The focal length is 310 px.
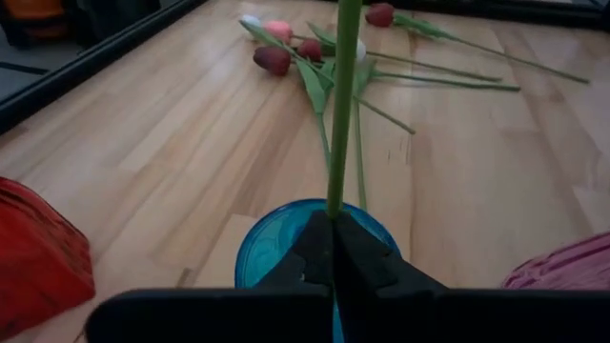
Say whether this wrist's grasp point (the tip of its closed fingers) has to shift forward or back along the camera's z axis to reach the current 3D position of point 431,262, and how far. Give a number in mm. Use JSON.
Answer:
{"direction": "forward", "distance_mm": 109}

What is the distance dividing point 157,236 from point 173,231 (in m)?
0.012

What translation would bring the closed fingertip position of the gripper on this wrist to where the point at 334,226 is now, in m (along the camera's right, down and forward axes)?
(-0.002, -0.003, -0.017)

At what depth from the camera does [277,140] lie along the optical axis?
0.308m

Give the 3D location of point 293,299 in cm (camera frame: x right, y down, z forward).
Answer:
(-0.2, 1.4, 3.5)

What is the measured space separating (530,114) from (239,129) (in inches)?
12.95

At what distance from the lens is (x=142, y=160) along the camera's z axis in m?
0.282

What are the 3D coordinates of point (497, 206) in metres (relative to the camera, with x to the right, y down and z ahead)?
(0.159, 0.027, 0.256)

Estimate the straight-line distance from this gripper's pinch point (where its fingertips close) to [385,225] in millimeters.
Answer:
141

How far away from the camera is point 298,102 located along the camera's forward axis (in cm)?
35.5

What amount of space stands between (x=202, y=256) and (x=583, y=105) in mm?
458

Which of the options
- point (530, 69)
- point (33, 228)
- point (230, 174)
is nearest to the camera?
point (33, 228)

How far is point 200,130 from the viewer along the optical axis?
31.6 centimetres

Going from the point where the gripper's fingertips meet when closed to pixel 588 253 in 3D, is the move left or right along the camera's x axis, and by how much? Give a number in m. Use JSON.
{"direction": "right", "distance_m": 0.116}

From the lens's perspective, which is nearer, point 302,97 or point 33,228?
point 33,228

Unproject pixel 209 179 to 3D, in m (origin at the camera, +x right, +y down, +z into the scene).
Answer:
(-0.085, 0.005, 0.268)

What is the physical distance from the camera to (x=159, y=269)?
209 millimetres

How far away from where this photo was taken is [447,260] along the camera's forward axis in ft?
0.721

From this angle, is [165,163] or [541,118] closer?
[165,163]

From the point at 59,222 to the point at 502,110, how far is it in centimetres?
42.8

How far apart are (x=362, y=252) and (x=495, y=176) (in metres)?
0.260

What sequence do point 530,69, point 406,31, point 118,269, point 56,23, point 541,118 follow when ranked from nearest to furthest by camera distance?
point 118,269, point 541,118, point 530,69, point 406,31, point 56,23

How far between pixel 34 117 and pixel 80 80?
74 millimetres

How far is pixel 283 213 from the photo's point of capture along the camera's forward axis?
14.4 centimetres

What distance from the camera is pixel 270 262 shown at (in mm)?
124

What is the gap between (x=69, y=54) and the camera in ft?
7.332
